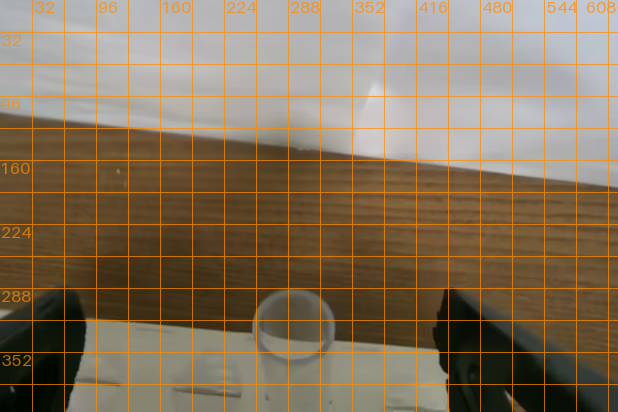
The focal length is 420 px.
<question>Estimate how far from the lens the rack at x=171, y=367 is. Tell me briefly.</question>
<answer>The rack at x=171, y=367 lies at roughly 20.0 cm from the camera.</answer>
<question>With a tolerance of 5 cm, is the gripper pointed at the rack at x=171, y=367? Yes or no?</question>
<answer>No.</answer>
